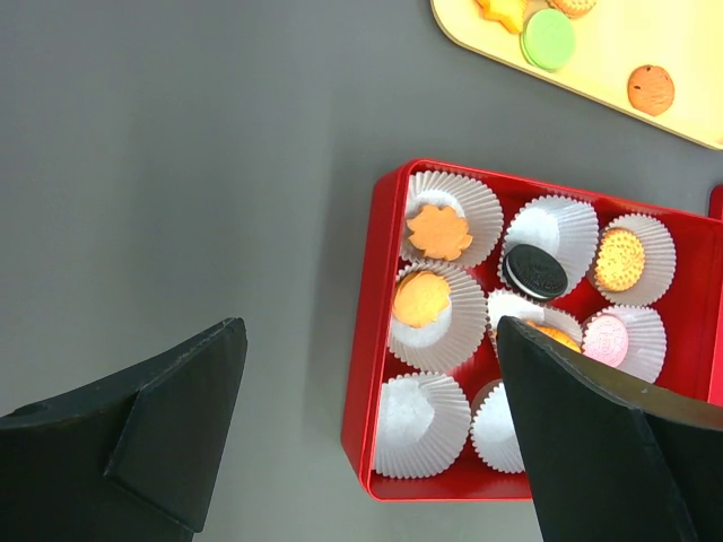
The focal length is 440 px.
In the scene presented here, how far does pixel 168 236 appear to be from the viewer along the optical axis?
27.2 cm

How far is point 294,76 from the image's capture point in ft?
0.941

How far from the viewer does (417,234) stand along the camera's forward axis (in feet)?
0.963

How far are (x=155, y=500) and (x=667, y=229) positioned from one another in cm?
37.8

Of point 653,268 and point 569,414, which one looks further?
point 653,268

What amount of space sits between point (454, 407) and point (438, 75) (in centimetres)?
23.3

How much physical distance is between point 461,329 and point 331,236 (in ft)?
0.360

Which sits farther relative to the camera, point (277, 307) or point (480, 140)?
point (480, 140)

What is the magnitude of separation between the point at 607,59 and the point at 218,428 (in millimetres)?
387

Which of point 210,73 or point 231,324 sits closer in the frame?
point 231,324

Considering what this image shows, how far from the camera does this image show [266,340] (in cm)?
29.0

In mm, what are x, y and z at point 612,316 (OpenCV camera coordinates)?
(191, 35, 341)

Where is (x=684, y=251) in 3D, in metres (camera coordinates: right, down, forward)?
(0.244, -0.016, 0.336)

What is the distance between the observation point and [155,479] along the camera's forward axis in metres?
0.090

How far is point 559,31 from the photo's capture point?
1.072 feet

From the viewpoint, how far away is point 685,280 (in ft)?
1.094

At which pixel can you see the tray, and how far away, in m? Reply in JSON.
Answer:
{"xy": [616, 57], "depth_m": 0.349}

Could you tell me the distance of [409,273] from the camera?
29.1 centimetres
